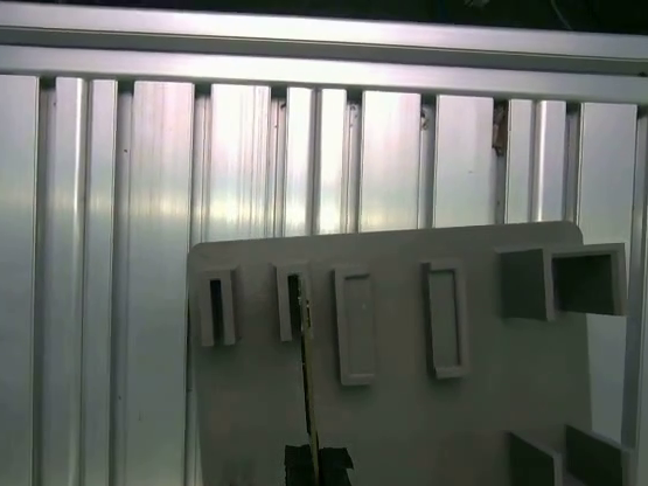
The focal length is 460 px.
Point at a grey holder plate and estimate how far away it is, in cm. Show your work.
Pixel: (430, 379)
Edges: (199, 401), (588, 386)
Span in the image = √((588 - 199)² + (401 - 386)²) = 389 px
Real span ≈ 20.5 cm
Depth = focal length · real span / span in the image = 460 · 20.5 / 389 = 24.2 cm
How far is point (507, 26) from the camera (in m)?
0.262
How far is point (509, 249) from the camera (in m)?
0.239
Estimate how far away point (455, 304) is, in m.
0.230
